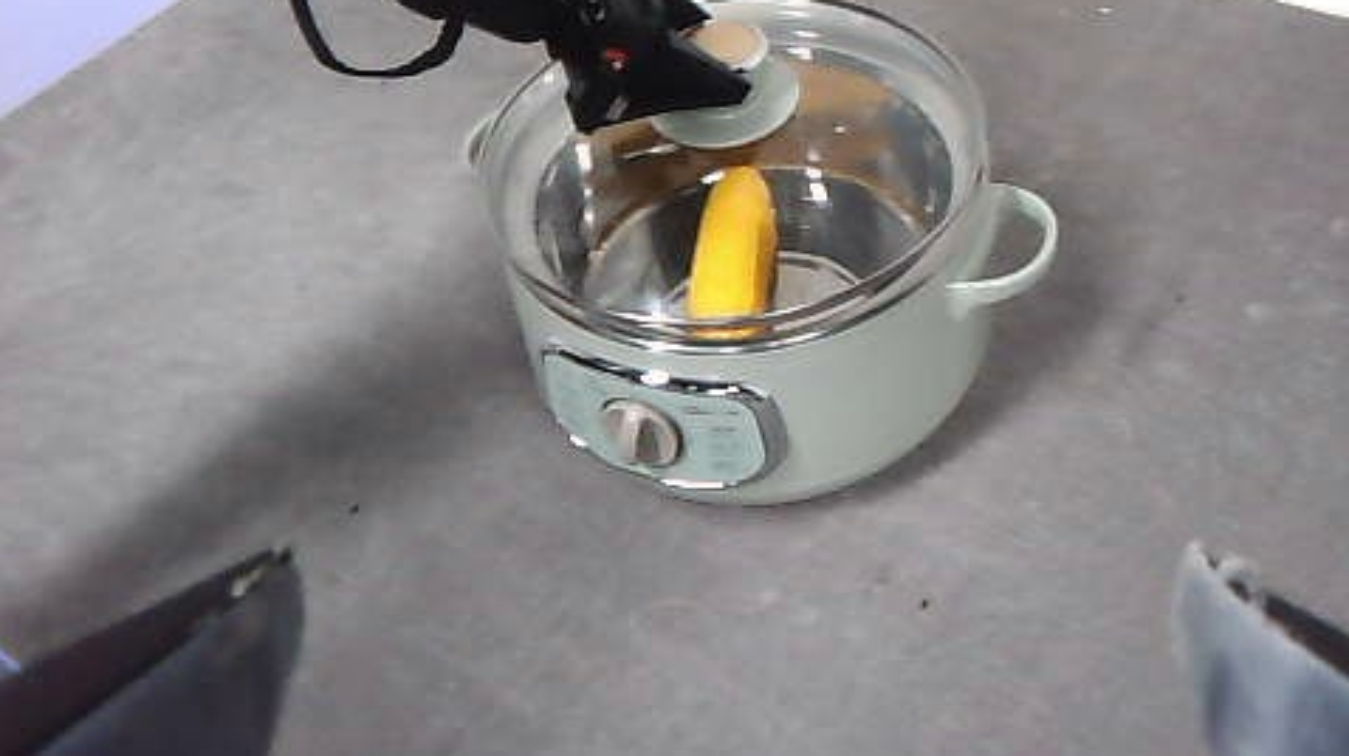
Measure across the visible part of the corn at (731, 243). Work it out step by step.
Physical span ≈ 4.2 cm
Endpoints: (697, 238), (778, 251)
Apparent span = √((778 − 697)² + (251 − 238)²) = 82 px
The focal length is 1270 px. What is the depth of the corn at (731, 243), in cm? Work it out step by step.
Distance = focal length × physical span / apparent span = 1270 × 4.2 / 82 = 65.0 cm
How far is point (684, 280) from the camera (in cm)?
69.6
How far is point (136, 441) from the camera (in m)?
0.707
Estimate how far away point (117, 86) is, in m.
0.925
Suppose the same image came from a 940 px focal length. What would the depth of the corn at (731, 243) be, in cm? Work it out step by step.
Distance = focal length × physical span / apparent span = 940 × 4.2 / 82 = 48.1 cm
